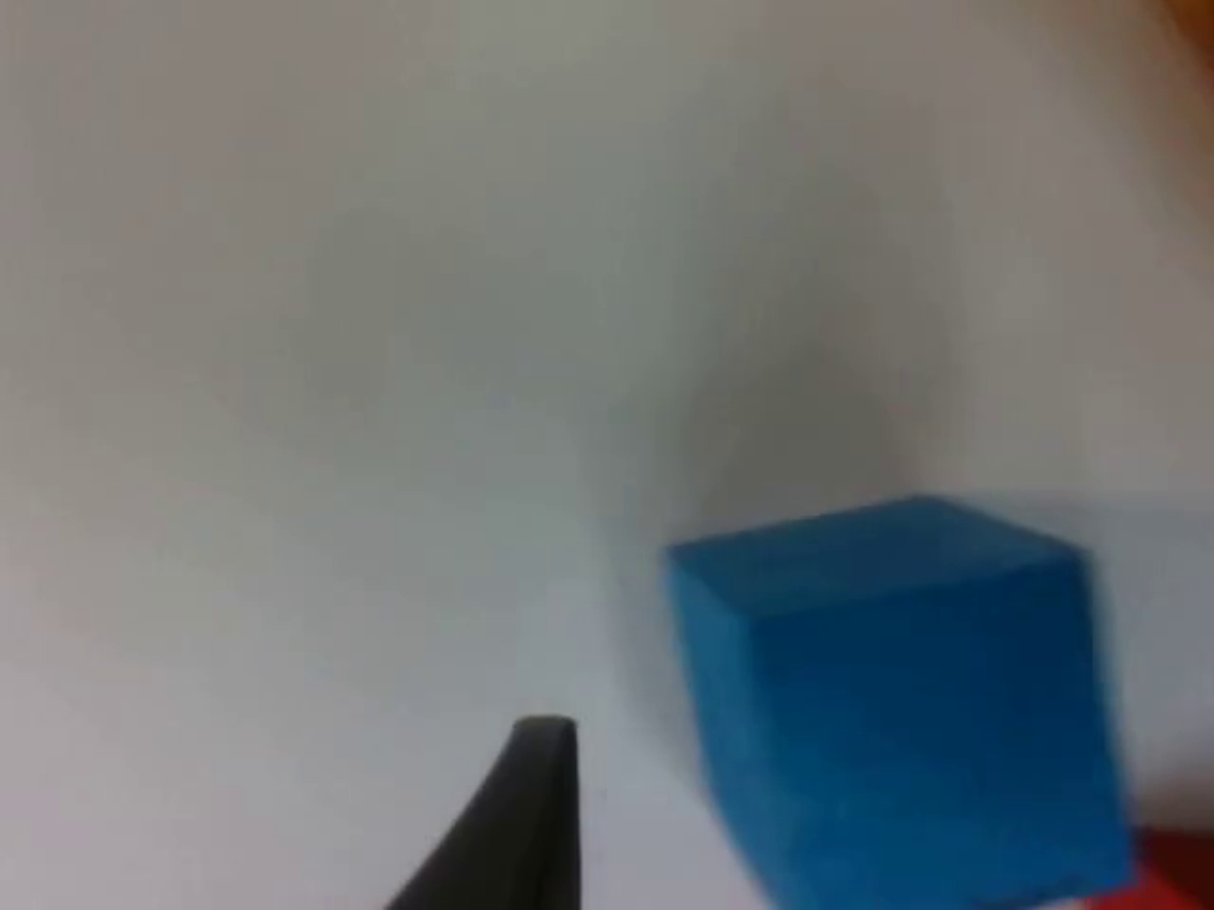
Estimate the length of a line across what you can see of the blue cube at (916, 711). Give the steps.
Physical size ≈ 6.3 cm
Edge pixels: (703, 748), (1099, 680)
Size in pixels = √((1099 − 703)² + (748 − 680)²) = 402 px
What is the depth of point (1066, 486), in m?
0.21
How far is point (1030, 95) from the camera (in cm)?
20.2
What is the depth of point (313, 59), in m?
0.18
